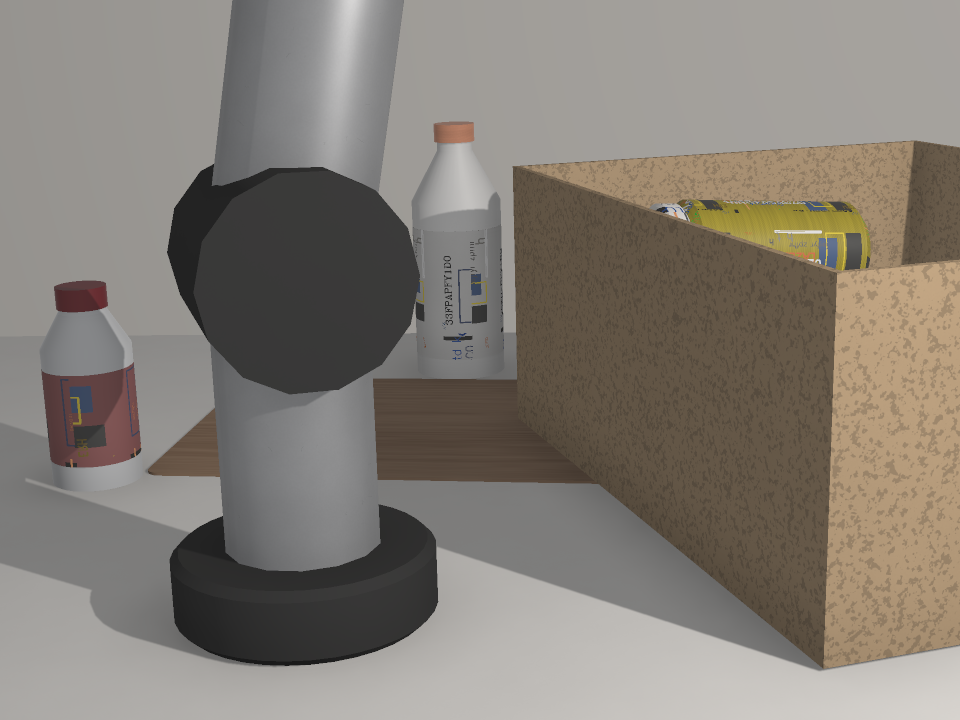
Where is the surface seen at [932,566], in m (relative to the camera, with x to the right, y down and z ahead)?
(0.193, 0.088, 0.621)

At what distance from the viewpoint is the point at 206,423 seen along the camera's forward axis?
99.4 cm

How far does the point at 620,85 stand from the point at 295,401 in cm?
291.7

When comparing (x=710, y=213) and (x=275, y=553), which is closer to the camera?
(x=275, y=553)

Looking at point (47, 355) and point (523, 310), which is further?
point (523, 310)

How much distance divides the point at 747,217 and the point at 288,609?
403mm

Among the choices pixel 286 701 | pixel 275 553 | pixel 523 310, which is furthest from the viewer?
pixel 523 310

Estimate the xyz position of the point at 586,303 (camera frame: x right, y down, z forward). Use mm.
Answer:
(61, -33, 842)

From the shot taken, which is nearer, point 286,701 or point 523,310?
point 286,701

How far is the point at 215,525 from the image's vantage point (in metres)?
0.708

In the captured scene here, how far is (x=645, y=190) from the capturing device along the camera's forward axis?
97.3 centimetres

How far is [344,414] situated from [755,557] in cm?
19.9

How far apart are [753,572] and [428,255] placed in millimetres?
473

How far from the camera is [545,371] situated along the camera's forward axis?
36.34 inches

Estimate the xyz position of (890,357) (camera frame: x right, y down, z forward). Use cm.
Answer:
(16.6, -0.1, 59.1)

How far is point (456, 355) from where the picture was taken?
1.090 m

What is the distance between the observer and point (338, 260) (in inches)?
23.83

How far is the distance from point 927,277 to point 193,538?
35.3 cm

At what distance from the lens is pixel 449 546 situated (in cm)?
76.7

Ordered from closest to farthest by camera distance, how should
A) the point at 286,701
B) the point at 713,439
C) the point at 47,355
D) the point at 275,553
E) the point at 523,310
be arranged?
the point at 286,701
the point at 275,553
the point at 713,439
the point at 47,355
the point at 523,310

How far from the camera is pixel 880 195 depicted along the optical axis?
1027 millimetres

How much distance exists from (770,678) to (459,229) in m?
0.526

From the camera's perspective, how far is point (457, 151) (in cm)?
107.3
